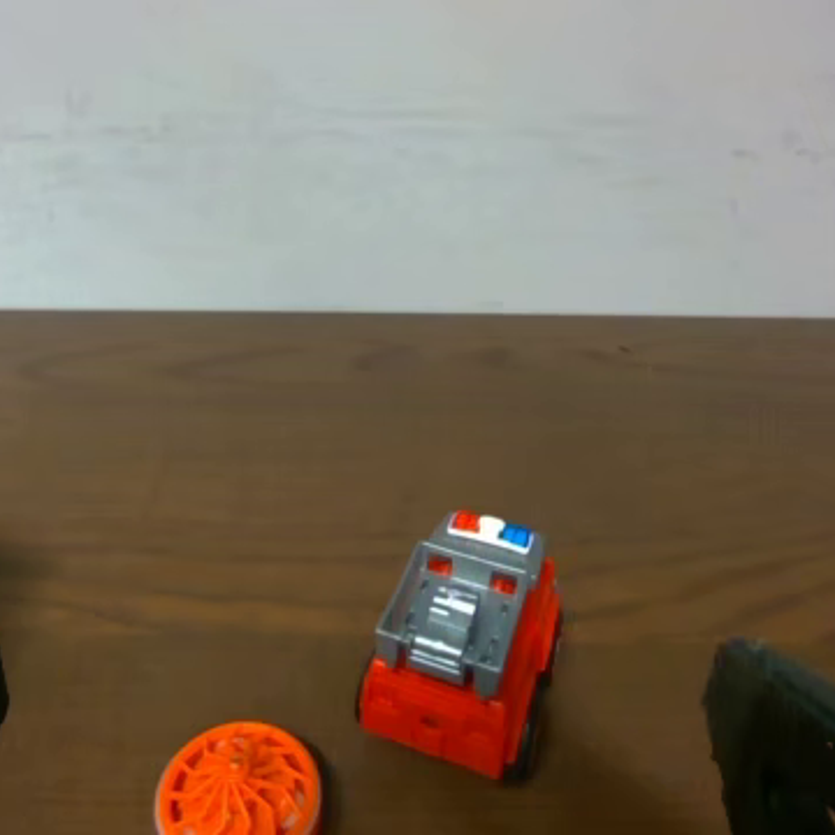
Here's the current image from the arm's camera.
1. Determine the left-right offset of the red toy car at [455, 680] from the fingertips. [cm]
right 3.2 cm
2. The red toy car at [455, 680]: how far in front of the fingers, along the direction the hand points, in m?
0.103 m
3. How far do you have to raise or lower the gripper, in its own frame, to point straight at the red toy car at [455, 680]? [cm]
down 9.8 cm
